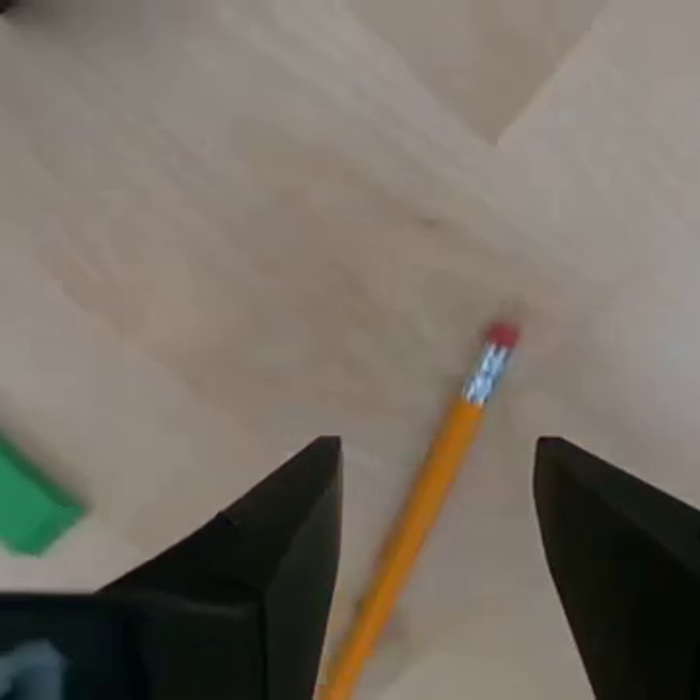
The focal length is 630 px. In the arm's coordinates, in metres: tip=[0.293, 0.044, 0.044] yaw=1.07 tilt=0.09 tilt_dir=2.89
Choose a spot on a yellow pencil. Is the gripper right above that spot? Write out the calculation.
Yellow pencil: at (457, 434)
Going straight down, the gripper lands at: (422, 366)
Offset right in the picture ≈ 0.010 m
Offset up in the picture ≈ -0.018 m
Picture right, in the arm's axes = (cos(yaw), sin(yaw)) = (cos(1.07), sin(1.07)) = (0.480, 0.877)
Picture up, in the arm's axes = (-sin(yaw), cos(yaw)) = (-0.877, 0.480)
Move = offset right × picture right + offset up × picture up = 0.010 × (0.480, 0.877) + (-0.018) × (-0.877, 0.480) = (0.021, 0.000) m
Target = tip + move = (0.293, 0.044) + (0.021, 0.000) = (0.314, 0.044) m
Distance to move = √(0.021² + 0.000²) = 0.021 m
Lined up (within 0.02 m)? 0.021 ≥ 0.02, so no
